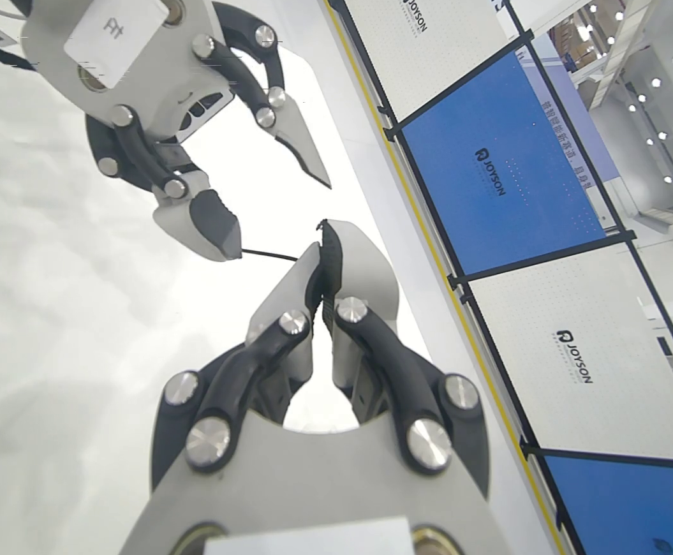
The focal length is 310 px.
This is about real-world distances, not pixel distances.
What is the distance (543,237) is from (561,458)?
1408mm

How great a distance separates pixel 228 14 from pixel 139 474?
12.96 inches

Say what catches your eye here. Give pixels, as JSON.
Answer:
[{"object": "thin black zip tie", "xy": [268, 254]}]

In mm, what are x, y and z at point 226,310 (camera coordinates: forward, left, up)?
(325, 122, -35)

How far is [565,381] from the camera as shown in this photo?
1.889m

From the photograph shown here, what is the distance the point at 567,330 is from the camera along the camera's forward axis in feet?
6.018

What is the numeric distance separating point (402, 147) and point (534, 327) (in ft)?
5.345

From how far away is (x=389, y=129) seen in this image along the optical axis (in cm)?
232.8

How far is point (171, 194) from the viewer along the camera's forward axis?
153mm

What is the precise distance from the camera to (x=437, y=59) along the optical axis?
1.976m

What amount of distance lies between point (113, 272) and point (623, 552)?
2.965 metres

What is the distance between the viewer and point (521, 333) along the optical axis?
6.533 ft

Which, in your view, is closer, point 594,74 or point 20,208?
point 20,208

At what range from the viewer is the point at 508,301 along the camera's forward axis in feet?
6.579

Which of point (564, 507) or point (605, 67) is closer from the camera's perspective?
point (564, 507)

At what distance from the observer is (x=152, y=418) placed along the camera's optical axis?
0.824ft

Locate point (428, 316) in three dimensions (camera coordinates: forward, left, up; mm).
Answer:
(1870, -589, -226)

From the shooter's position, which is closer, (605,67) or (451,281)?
(451,281)
